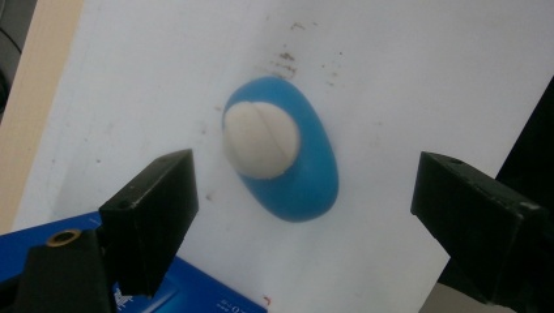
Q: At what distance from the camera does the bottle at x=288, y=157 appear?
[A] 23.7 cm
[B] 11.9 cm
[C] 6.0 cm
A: [B]
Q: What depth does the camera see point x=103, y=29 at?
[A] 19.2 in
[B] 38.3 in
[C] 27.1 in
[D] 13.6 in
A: [D]
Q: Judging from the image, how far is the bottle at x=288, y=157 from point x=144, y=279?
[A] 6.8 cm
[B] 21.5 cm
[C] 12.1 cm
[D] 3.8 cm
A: [A]
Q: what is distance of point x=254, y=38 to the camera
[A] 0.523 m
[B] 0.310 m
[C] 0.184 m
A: [B]
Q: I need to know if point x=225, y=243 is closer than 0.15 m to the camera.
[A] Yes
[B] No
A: [B]
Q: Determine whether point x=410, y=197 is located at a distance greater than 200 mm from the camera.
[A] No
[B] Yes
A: [B]
